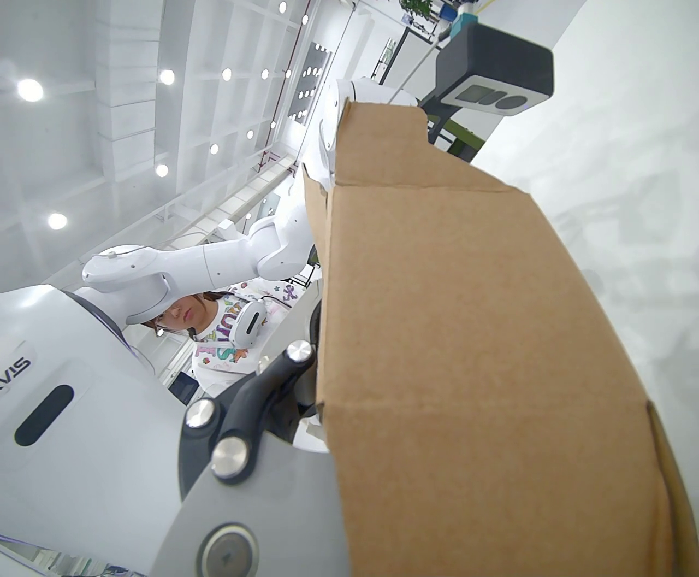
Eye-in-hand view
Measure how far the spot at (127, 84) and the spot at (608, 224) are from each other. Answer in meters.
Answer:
4.80 meters.
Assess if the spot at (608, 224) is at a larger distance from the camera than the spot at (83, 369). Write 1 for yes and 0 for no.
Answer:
0
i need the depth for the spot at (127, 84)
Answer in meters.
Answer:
3.11 meters.
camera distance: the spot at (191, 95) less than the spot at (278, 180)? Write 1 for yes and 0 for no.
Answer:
1
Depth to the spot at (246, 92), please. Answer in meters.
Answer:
4.73 meters.
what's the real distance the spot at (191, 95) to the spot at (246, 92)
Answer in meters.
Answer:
1.20 meters.
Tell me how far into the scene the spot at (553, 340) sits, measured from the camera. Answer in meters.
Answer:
0.06 meters.
